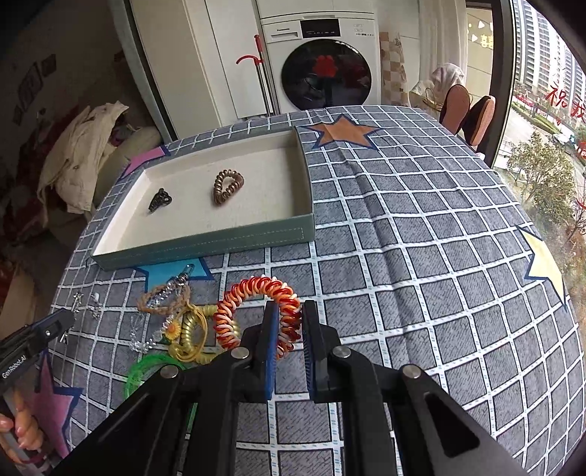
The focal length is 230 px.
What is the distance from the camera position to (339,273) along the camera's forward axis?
0.200 metres

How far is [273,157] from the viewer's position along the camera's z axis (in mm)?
345

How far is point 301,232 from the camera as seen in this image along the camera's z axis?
0.709ft

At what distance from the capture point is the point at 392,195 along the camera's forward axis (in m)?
0.253

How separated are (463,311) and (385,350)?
8.2 cm

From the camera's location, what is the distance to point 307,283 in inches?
7.81

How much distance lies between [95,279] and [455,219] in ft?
1.575

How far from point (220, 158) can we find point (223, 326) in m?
0.320

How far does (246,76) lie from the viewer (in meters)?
1.083

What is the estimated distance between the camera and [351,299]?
181mm

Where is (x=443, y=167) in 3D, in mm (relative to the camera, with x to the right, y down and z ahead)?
(225, -109, 282)

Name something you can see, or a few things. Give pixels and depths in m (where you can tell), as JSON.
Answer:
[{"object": "brown coil", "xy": [228, 186]}, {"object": "tabletop", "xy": [426, 257], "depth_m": 0.196}, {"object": "tray", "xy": [204, 246], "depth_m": 0.221}]

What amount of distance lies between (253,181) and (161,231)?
0.471 ft

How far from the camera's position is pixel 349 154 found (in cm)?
32.8

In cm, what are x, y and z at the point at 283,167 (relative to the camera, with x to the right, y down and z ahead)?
(-1.3, -10.2, 32.2)

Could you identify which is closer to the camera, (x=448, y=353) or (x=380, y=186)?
(x=448, y=353)

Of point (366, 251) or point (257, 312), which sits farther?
point (366, 251)

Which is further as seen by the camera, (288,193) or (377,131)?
(377,131)
